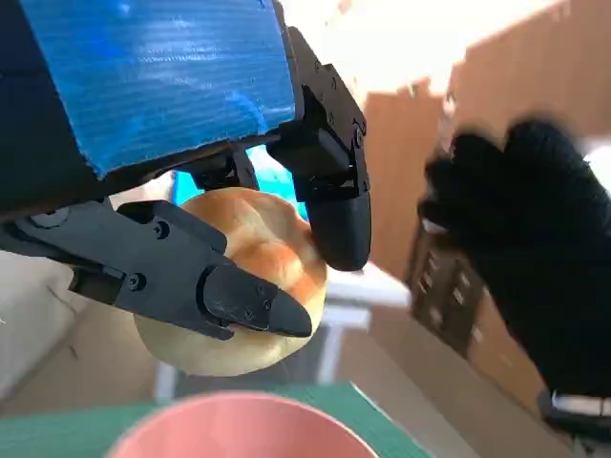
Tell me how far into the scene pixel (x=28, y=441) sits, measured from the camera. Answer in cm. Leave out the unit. 33.7
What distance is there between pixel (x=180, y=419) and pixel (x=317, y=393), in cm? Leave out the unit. 28.3
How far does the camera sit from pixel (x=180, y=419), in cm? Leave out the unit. 29.5
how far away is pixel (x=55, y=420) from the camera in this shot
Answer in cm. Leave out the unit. 36.7
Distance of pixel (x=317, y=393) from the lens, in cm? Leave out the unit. 53.8
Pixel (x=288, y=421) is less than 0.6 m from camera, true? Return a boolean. True
